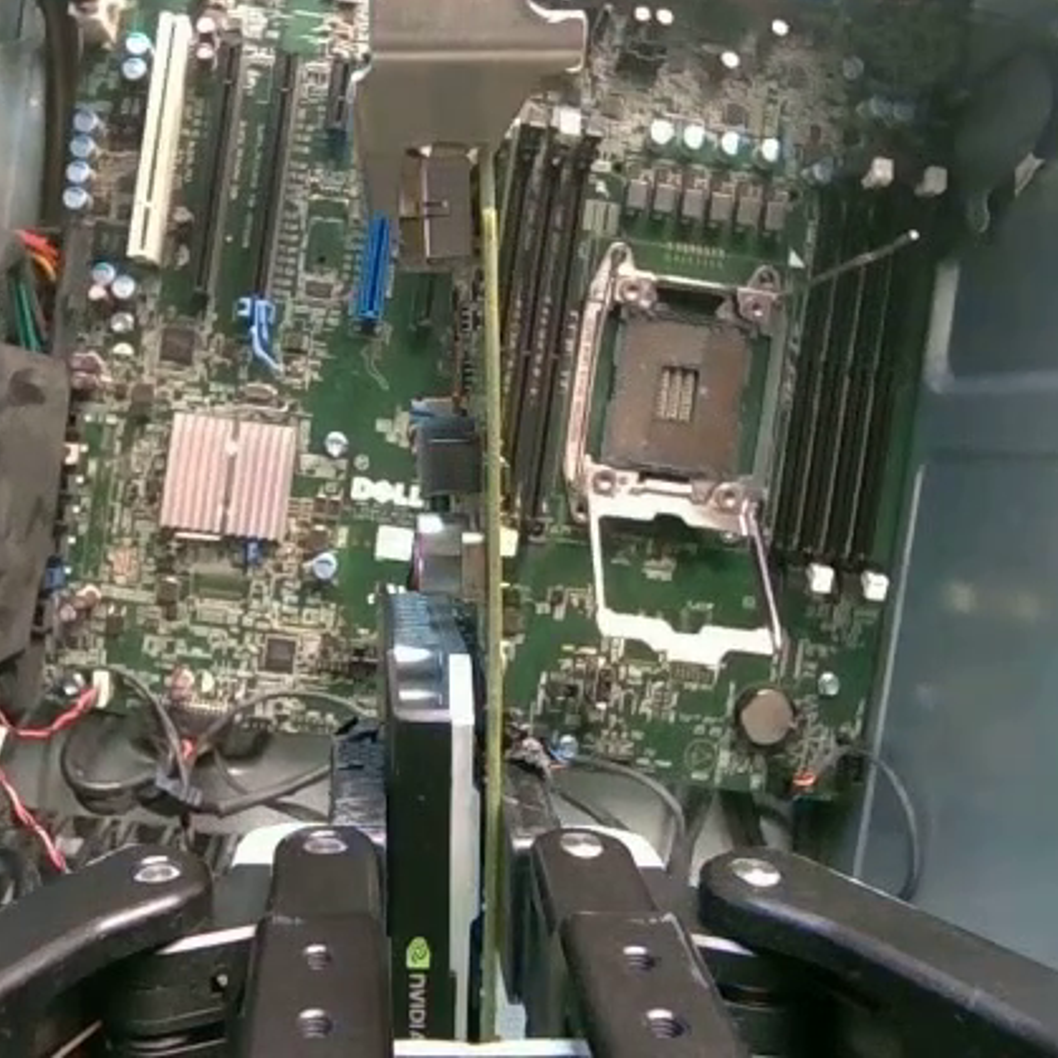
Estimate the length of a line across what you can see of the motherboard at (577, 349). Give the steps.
Actual span ~ 30.4 cm
Opposite edges: (86, 285), (910, 393)
Apparent span = sqrt((910 - 86)**2 + (393 - 285)**2) = 831 px
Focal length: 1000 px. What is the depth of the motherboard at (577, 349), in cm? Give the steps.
Distance from the camera = focal length * actual span / apparent span = 1000 * 30.4 / 831 = 36.6 cm
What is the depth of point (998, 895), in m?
0.291
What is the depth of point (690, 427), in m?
0.366
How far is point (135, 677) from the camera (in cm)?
35.7
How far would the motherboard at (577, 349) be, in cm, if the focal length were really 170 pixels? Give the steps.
Distance from the camera = focal length * actual span / apparent span = 170 * 30.4 / 831 = 6.2 cm
